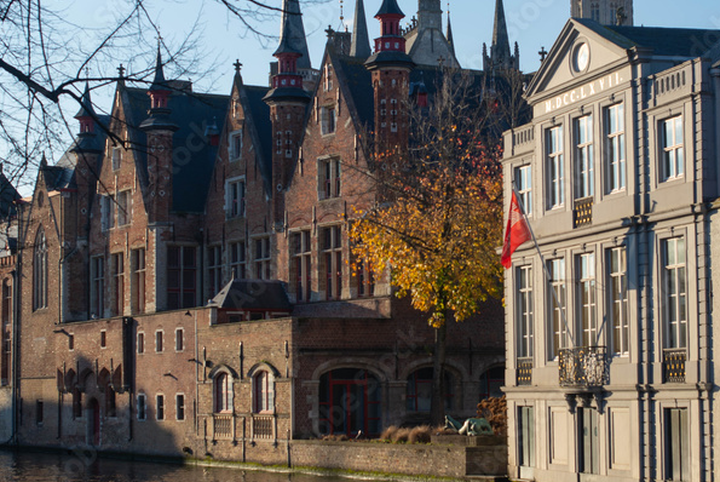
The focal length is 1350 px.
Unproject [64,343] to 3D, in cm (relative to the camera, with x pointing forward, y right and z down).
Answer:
(6310, -1364, 473)

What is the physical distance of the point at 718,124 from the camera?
2642cm

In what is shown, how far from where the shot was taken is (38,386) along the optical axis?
66.5 meters

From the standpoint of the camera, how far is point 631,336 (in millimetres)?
28600

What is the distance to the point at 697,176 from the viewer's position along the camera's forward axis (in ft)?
86.7

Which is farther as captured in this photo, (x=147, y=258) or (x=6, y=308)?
(x=6, y=308)

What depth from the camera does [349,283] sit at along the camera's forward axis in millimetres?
46455

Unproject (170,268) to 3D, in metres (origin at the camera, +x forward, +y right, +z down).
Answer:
(57.00, -7.95, 1.14)

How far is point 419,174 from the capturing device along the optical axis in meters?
41.3

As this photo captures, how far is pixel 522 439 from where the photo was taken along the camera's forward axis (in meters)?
33.4

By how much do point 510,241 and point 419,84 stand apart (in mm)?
17353

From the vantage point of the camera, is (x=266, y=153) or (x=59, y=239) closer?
(x=266, y=153)

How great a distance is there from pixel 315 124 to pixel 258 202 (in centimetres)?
494

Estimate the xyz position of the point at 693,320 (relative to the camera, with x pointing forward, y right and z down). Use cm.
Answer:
(2658, 662, 157)

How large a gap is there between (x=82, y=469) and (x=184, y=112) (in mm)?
19064

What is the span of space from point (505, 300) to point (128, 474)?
1609 centimetres

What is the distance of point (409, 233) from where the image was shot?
130 ft

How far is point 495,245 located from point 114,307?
2758 centimetres

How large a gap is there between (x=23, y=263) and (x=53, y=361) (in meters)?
7.67

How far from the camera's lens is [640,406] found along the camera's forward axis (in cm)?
2811

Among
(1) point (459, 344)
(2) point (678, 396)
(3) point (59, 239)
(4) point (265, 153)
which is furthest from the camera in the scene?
(3) point (59, 239)

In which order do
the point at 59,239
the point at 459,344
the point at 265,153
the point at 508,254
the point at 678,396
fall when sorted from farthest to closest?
the point at 59,239 → the point at 265,153 → the point at 459,344 → the point at 508,254 → the point at 678,396

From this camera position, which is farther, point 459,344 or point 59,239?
point 59,239
